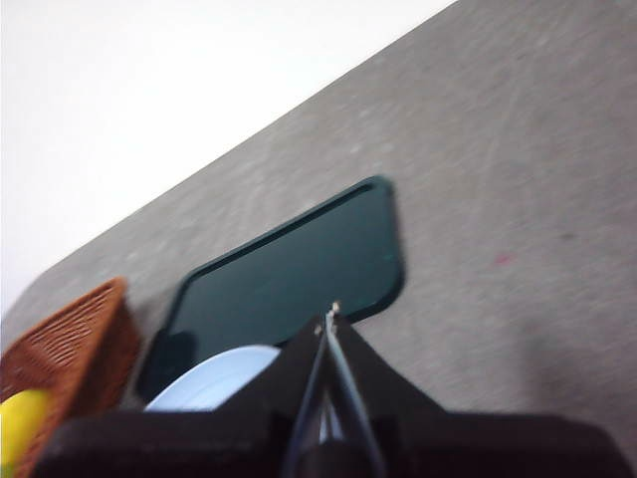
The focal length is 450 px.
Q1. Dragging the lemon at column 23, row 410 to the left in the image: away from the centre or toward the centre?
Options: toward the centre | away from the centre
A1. away from the centre

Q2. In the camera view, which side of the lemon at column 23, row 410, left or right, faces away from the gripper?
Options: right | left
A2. left

